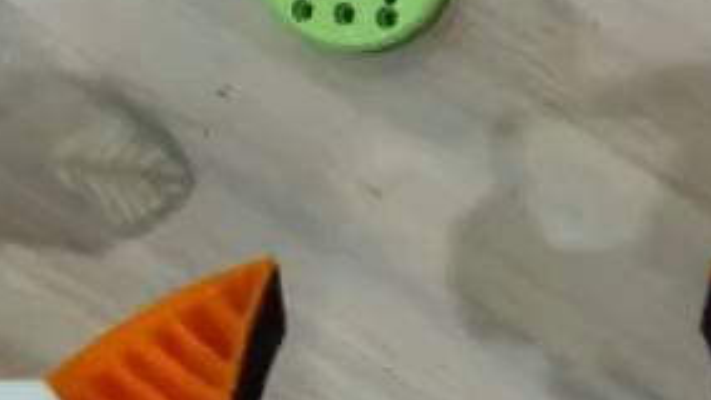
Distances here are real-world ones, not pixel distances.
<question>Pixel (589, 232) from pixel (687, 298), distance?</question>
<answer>5.5 cm</answer>
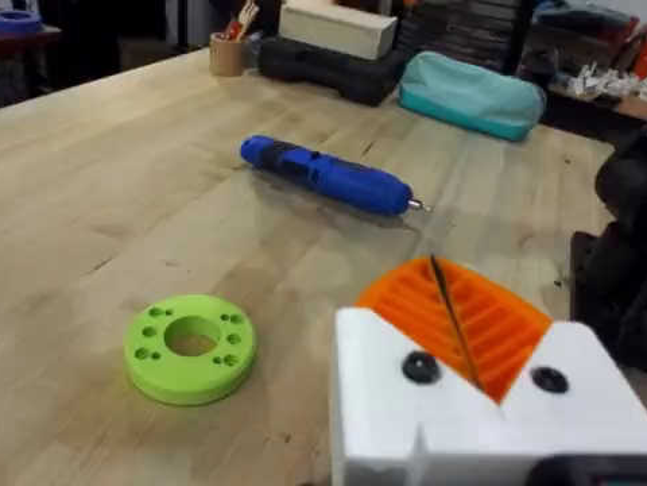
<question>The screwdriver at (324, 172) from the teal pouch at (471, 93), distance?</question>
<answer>40.9 cm</answer>
